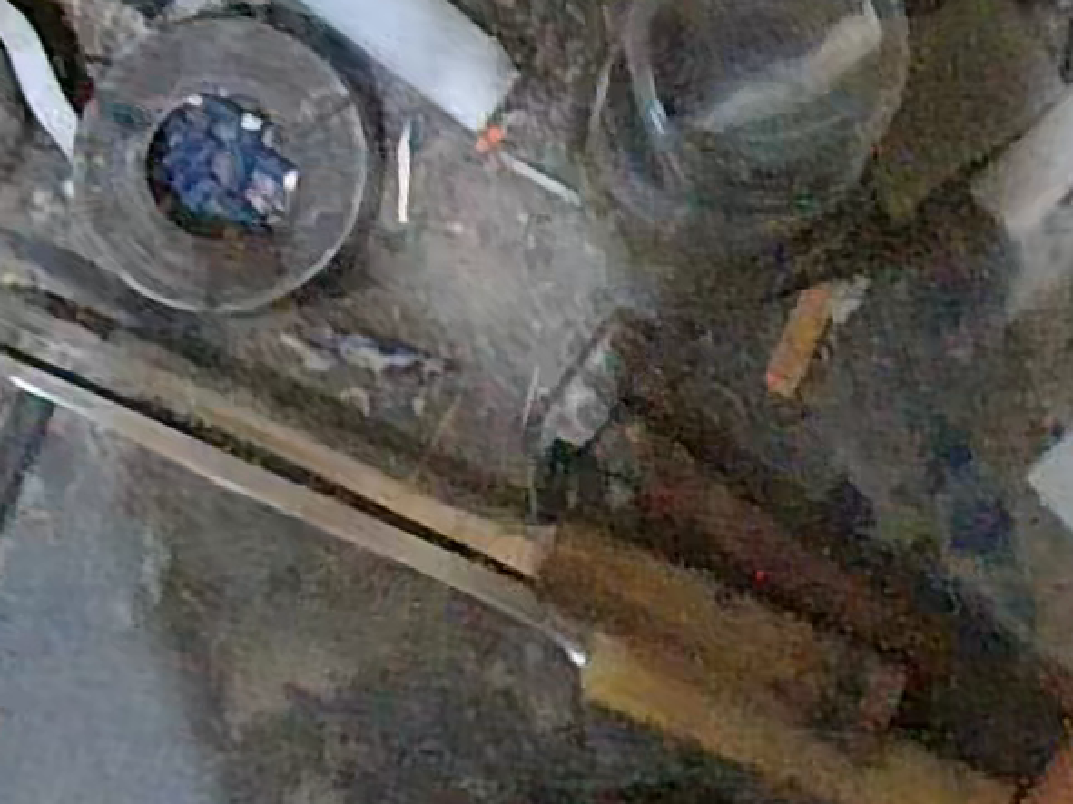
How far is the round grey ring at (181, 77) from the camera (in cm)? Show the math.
Edge pixels: (70, 163), (375, 163)
Physical size ≈ 11.8 cm
Apparent size = 375 - 70 = 305 px
Focal length ≈ 1340 px
Distance from the camera = focal length * physical size / apparent size = 1340 * 11.8 / 305 = 51.8 cm
